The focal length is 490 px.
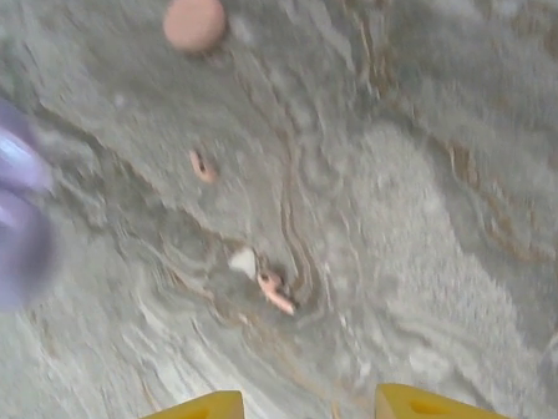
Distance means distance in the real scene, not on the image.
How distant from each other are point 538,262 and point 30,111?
1.377 ft

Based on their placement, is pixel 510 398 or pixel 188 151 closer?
pixel 510 398

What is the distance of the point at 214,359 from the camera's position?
319mm

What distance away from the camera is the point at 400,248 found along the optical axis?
29.1cm

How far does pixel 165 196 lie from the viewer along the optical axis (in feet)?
1.20

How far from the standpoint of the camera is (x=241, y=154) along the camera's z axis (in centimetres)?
34.9

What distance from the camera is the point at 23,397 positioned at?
368 millimetres

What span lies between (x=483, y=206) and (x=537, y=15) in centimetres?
12.5

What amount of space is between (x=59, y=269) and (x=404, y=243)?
265 millimetres

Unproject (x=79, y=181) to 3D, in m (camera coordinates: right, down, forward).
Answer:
(-0.160, -0.022, 0.399)

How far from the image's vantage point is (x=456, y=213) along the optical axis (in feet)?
0.93

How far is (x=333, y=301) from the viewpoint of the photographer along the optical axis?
299mm

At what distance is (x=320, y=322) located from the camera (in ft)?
0.98

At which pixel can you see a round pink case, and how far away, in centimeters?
(194, 20), 36.8 centimeters

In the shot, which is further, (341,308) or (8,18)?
(8,18)

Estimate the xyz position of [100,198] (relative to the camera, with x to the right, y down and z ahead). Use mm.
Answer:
(-139, -8, 386)

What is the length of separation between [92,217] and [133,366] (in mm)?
120

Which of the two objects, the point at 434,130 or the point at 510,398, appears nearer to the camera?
the point at 510,398
